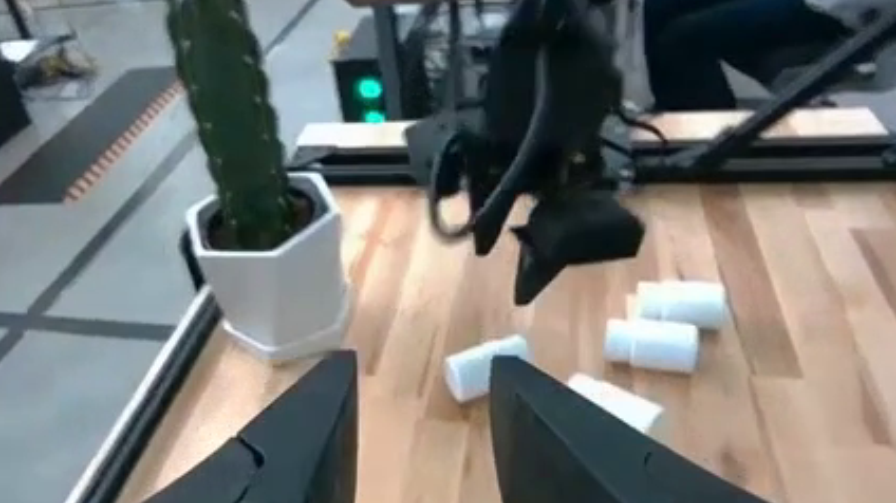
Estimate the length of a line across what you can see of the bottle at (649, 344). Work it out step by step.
Real span ≈ 7.2 cm
Opposite edges: (605, 339), (697, 350)
Apparent span = √((697 − 605)² + (350 − 339)²) = 93 px
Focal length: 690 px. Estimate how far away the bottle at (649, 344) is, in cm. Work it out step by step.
Distance from the camera = focal length × real span / apparent span = 690 × 7.2 / 93 = 53.4 cm
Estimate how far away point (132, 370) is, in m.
1.950
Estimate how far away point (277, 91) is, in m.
3.497
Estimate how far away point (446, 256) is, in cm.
76.0
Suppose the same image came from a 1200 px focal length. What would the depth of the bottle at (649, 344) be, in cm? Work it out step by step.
Distance from the camera = focal length × real span / apparent span = 1200 × 7.2 / 93 = 92.9 cm
